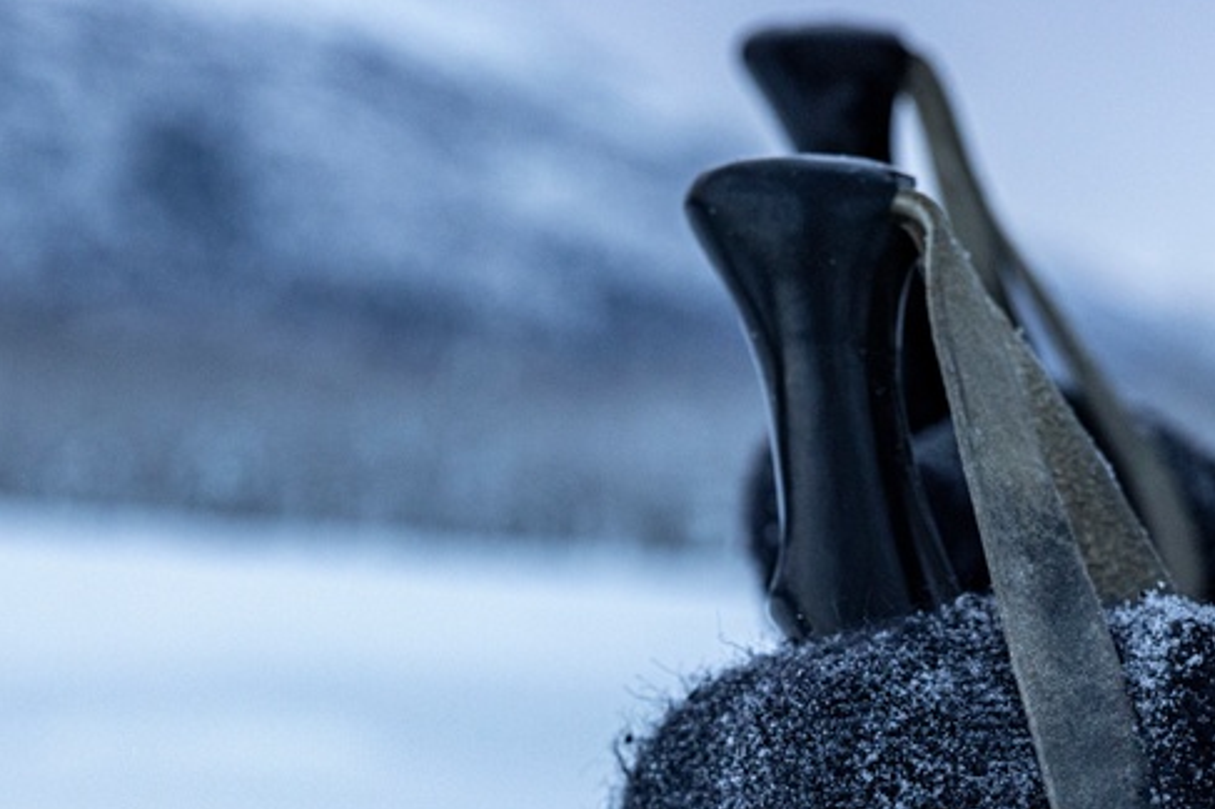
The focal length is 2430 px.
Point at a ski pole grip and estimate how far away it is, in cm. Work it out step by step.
Location: (829, 380)
Edge pixels: (789, 161), (869, 620)
Span in the image = sqrt((869 - 789)^2 + (620 - 161)^2) = 466 px
Physical span: about 9.4 cm
Depth = focal length * physical span / span in the image = 2430 * 9.4 / 466 = 49.0 cm
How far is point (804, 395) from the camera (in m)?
0.492
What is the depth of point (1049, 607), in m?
0.445
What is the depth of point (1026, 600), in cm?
44.7
